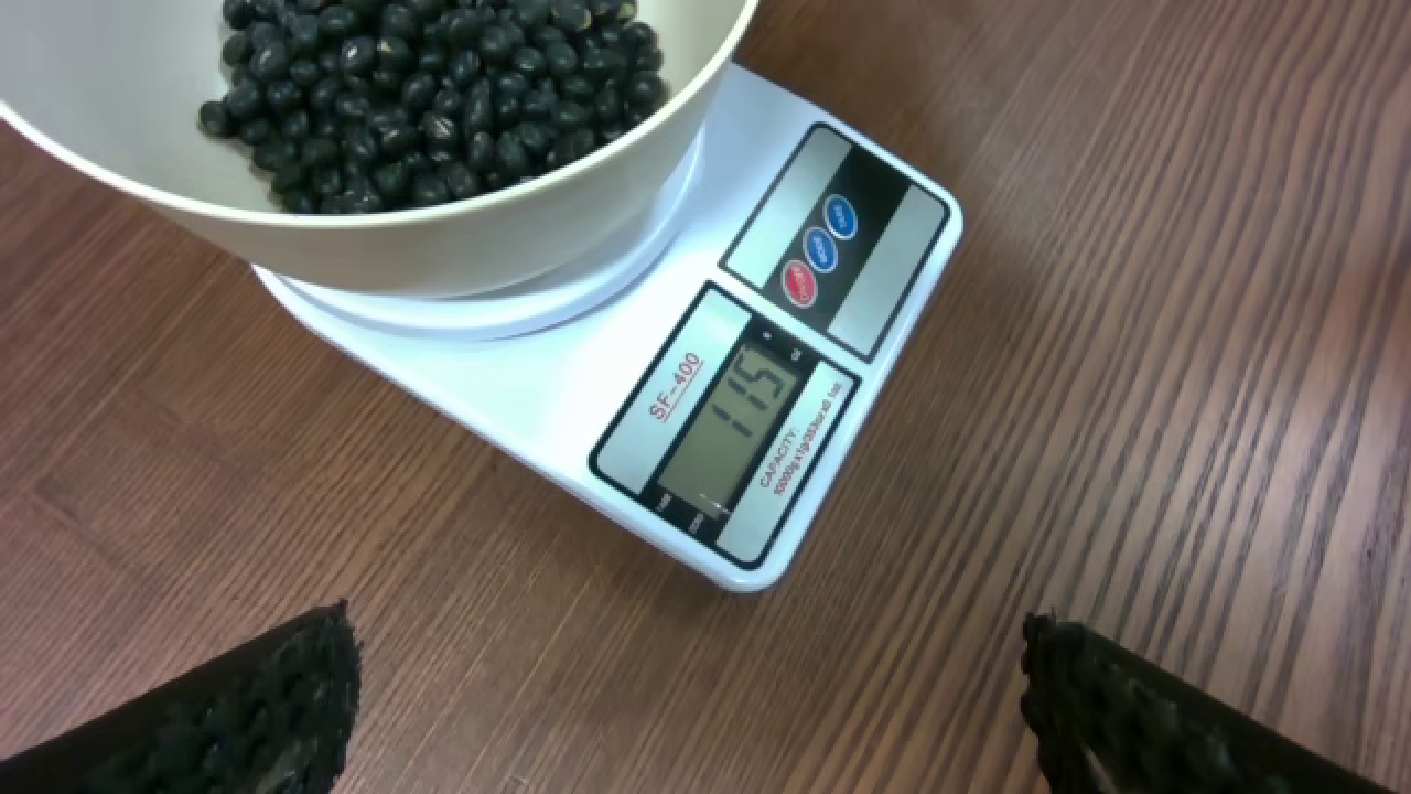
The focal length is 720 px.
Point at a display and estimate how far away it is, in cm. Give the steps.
Pixel: (702, 473)
Edges: (687, 501), (771, 359)
Apparent span = √((771 − 687)² + (501 − 359)²) = 165 px
Physical span ≈ 4.9 cm
Distance = focal length × physical span / apparent span = 720 × 4.9 / 165 = 21.4 cm
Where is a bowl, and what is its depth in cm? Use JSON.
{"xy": [111, 62], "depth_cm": 17.0}
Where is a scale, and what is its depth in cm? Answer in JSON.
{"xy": [673, 371], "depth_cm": 20.8}
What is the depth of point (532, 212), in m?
0.136
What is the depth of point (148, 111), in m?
0.176
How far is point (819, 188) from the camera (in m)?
0.234
